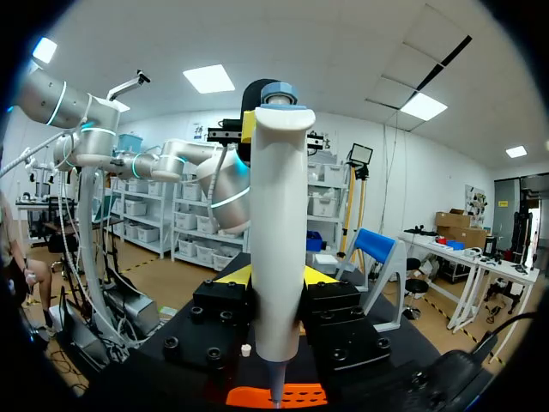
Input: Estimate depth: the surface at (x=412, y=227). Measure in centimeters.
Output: 254 centimeters
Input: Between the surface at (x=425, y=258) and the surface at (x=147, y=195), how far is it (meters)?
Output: 4.93 meters
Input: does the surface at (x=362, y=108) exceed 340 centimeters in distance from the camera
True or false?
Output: false
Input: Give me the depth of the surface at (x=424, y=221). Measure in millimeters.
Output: 2513 millimeters
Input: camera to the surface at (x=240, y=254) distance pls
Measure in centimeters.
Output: 102 centimeters
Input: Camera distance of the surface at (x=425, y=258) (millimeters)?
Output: 2362 millimeters
